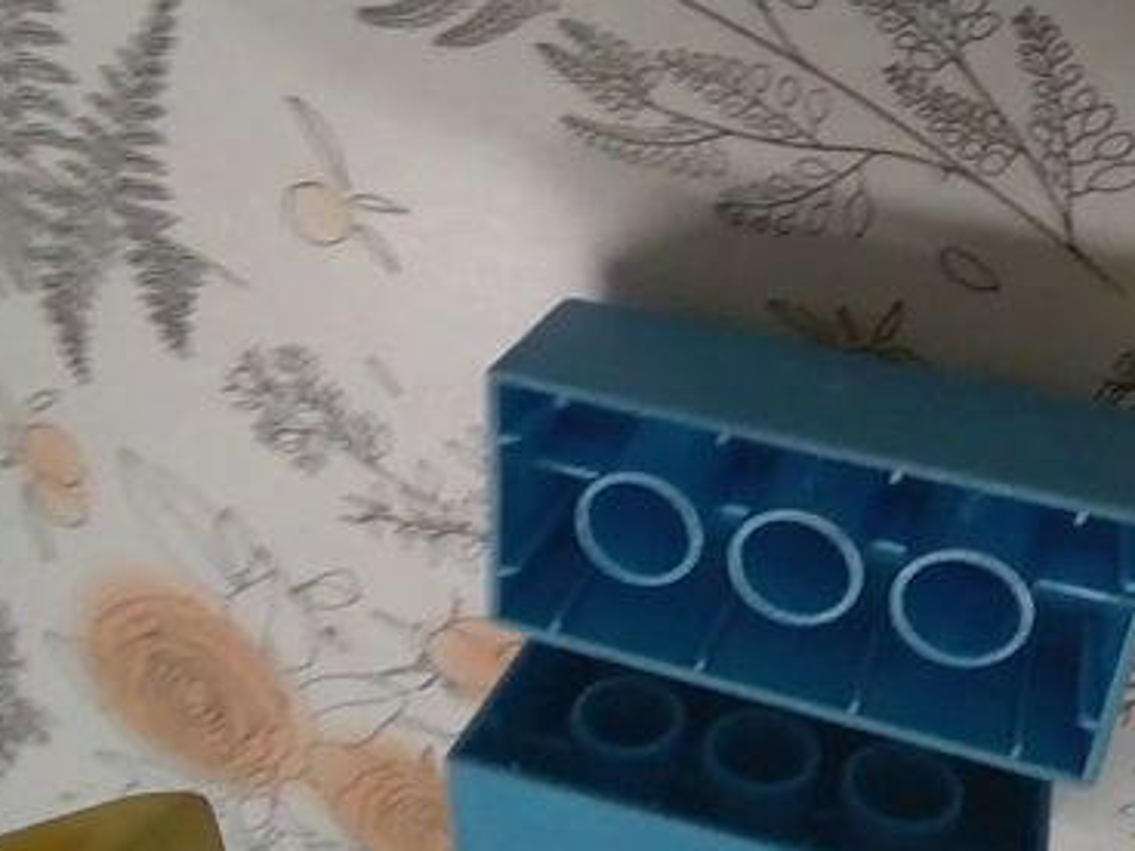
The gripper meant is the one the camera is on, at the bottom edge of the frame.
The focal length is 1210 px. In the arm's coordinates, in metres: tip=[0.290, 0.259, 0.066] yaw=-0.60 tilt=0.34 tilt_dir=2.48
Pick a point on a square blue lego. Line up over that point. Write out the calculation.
Square blue lego: at (865, 541)
Where the gripper would land: (788, 628)
Error right in the picture ≈ 0.007 m
Error up in the picture ≈ 0.011 m
Picture right, in the arm's axes = (cos(yaw), sin(yaw)) = (cos(-0.60), sin(-0.60)) = (0.825, -0.565)
Picture up, in the arm's axes = (-sin(yaw), cos(yaw)) = (0.565, 0.825)
Move = error right * picture right + error up * picture up = 0.007 * (0.825, -0.565) + 0.011 * (0.565, 0.825) = (0.012, 0.005) m
New position = tip + move = (0.290, 0.259) + (0.012, 0.005) = (0.302, 0.264) m
Distance to move = sqrt(0.012^2 + 0.005^2) = 0.013 m
Already lined up (within 0.02 m)? 0.013 < 0.02, so yes
